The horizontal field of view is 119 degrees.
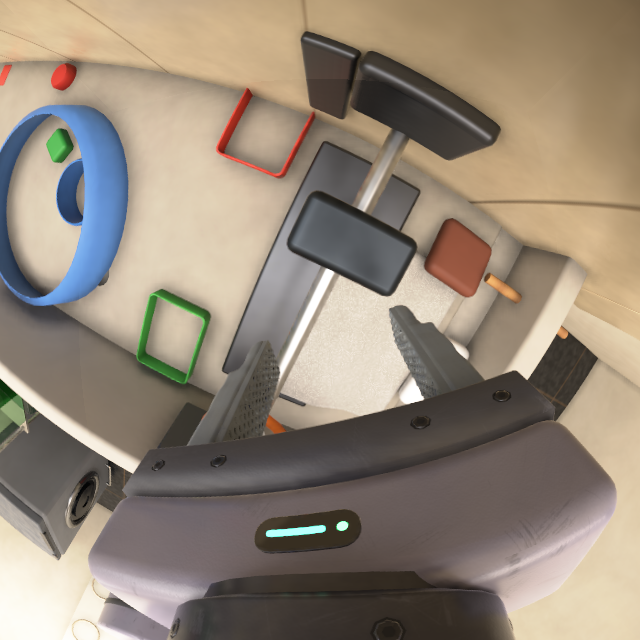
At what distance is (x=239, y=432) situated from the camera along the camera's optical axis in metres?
0.111

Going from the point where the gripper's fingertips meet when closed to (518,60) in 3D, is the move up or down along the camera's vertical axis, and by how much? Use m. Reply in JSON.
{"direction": "up", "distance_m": 0.139}

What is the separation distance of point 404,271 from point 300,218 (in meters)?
0.084

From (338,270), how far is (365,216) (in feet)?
0.142

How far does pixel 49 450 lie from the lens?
1252 millimetres

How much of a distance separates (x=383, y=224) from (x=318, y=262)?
0.178 ft

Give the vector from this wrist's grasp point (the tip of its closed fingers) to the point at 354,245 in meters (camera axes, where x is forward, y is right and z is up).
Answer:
(0.025, 0.017, 0.066)

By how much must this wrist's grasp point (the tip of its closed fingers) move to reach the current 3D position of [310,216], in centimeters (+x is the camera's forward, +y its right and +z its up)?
(1.9, -1.4, 8.5)

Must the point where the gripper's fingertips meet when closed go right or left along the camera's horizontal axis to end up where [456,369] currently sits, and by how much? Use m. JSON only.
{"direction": "right", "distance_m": 0.039}

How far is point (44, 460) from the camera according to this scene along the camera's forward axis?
117.5 centimetres

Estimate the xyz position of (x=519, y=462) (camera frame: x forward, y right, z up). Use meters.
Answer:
(0.043, 0.036, -0.025)

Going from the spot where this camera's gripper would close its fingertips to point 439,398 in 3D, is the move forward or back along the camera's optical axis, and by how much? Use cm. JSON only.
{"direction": "back", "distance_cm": 11.5}

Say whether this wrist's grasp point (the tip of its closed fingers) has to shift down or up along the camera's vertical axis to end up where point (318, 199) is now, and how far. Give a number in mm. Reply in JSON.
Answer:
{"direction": "up", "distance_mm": 96}

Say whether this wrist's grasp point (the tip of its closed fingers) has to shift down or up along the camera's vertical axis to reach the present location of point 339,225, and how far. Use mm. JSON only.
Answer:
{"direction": "up", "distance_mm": 79}

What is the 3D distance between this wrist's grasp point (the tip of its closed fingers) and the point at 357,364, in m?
0.278

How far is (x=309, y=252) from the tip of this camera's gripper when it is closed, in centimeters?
6.9

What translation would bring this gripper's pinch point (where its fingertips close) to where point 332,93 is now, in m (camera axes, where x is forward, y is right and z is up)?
(0.044, 0.004, 0.222)

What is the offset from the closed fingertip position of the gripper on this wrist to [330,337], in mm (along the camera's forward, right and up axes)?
(242, 7, -11)

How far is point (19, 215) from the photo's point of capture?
0.385 metres

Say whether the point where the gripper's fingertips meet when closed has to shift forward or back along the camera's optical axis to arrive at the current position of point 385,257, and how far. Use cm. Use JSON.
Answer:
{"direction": "forward", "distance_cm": 2.7}
